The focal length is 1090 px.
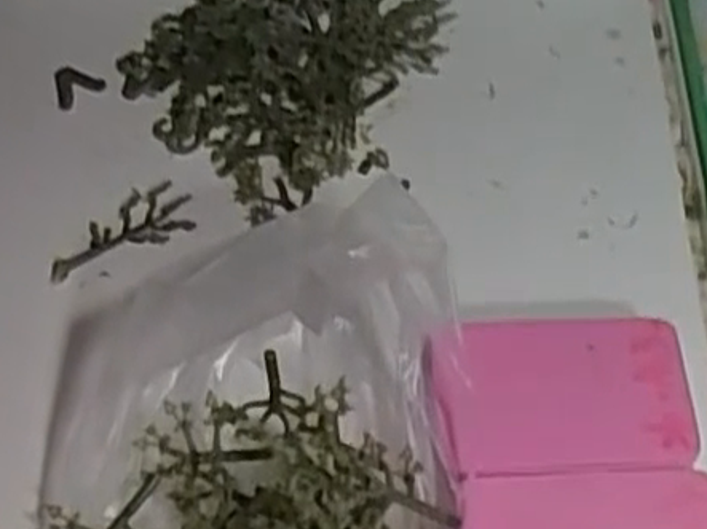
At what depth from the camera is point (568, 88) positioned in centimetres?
39.4

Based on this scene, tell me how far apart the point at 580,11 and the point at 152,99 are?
16.7cm

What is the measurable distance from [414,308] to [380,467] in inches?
1.81

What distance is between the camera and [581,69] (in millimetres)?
402

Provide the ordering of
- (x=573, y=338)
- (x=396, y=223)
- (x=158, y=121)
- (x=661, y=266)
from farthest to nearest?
(x=158, y=121), (x=661, y=266), (x=573, y=338), (x=396, y=223)

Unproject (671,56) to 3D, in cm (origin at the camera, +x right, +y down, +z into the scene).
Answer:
(11.4, -7.5, 39.0)

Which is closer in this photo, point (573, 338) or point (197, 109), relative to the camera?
point (573, 338)

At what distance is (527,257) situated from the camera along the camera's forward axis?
35.5 cm

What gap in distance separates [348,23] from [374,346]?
0.138 m

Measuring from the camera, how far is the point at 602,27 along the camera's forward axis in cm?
41.0

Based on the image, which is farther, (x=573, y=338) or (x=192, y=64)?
(x=192, y=64)

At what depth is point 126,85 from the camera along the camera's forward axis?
39.5 cm

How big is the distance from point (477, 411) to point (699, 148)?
0.446 ft

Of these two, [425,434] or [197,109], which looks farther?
[197,109]

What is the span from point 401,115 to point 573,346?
11.7 centimetres

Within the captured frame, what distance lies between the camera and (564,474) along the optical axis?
0.291 m

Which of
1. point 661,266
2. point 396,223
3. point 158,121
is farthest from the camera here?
point 158,121

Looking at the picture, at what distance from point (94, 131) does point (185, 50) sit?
44 mm

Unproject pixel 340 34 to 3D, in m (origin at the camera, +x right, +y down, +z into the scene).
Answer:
(-0.005, -0.085, 0.398)

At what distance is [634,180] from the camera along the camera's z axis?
36.3cm

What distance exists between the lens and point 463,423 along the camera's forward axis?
0.296 meters

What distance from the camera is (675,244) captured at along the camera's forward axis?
1.167 feet

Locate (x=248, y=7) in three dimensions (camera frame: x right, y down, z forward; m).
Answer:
(-0.040, -0.098, 0.411)
